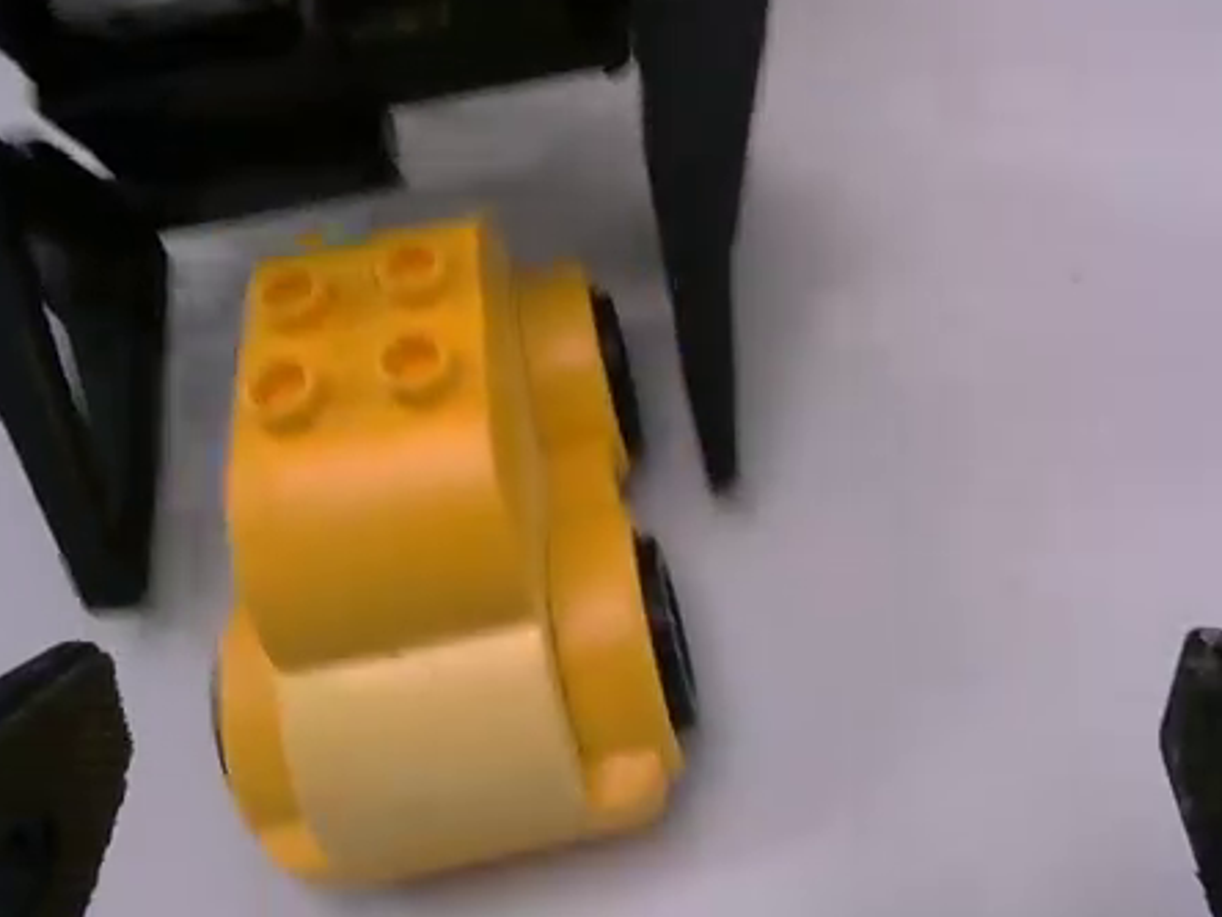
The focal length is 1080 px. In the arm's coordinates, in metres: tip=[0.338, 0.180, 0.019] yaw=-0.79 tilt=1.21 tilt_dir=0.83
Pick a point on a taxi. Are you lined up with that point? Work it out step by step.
Taxi: pixel (414, 486)
Where the gripper would land if it went straight down: (709, 890)
Offset right in the picture: about -0.028 m
Offset up in the picture: about 0.030 m
Picture right, in the arm's axes = (cos(yaw), sin(yaw)) = (cos(-0.79), sin(-0.79)) = (0.704, -0.710)
Picture up, in the arm's axes = (-sin(yaw), cos(yaw)) = (0.710, 0.704)
Move = offset right * picture right + offset up * picture up = -0.028 * (0.704, -0.710) + 0.030 * (0.710, 0.704) = (0.002, 0.041) m
New position = tip + move = (0.338, 0.180) + (0.002, 0.041) = (0.340, 0.221) m
Length of the move = sqrt(0.002^2 + 0.041^2) = 0.041 m
Lined up (within 0.02 m)? 0.041 >= 0.02, so no
